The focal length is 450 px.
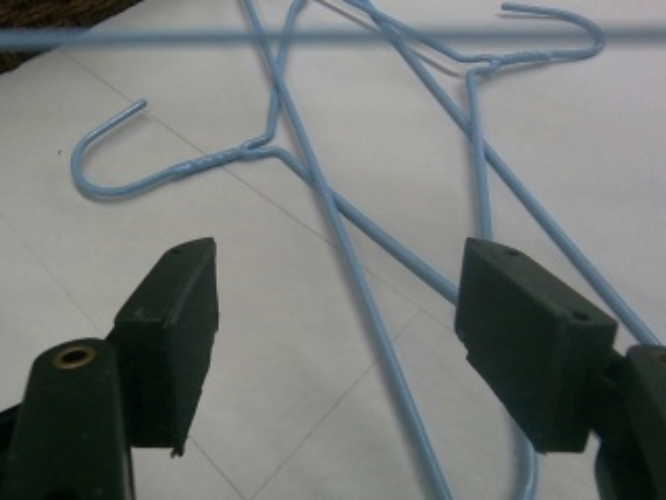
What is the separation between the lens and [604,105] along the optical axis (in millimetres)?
247

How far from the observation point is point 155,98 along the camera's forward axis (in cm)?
25.1

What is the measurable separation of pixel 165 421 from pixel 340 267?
0.124 metres

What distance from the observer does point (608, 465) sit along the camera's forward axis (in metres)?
0.068

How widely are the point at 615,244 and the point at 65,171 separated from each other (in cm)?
25.6

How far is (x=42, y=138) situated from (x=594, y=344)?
26.6 cm

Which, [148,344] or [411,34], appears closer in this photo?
[148,344]

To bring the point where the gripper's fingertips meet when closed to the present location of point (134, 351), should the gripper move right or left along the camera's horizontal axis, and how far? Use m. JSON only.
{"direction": "left", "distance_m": 0.030}

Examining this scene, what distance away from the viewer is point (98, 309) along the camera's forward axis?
17.6cm

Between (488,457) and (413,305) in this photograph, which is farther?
(413,305)

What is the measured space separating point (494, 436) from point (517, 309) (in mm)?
87

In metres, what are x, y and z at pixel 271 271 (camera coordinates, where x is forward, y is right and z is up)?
(0.187, -0.026, -0.009)

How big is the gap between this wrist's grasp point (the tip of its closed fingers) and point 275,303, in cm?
7.1

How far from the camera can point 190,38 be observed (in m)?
0.285

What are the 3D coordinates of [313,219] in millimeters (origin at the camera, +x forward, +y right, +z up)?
(203, -9, 13)

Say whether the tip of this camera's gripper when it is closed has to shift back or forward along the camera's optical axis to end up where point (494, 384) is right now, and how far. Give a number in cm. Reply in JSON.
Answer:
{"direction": "back", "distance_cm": 2.1}

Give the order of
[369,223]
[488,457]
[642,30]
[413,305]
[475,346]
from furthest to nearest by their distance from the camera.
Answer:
1. [642,30]
2. [369,223]
3. [413,305]
4. [488,457]
5. [475,346]

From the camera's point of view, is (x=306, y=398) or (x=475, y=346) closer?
(x=475, y=346)

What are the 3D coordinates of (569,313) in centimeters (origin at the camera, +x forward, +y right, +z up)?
(7.4, 3.7, -1.0)

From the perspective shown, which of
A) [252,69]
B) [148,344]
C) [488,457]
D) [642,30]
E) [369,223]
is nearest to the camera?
[148,344]

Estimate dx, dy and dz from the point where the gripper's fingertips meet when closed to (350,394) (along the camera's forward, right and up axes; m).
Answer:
(0.046, 0.006, -0.044)

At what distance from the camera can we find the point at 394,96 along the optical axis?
252mm

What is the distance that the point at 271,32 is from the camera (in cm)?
28.9

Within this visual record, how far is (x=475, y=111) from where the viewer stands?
0.794 feet

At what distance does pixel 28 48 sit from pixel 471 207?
0.282 meters

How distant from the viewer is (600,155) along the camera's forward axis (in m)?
0.226

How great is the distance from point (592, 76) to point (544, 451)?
0.250 metres
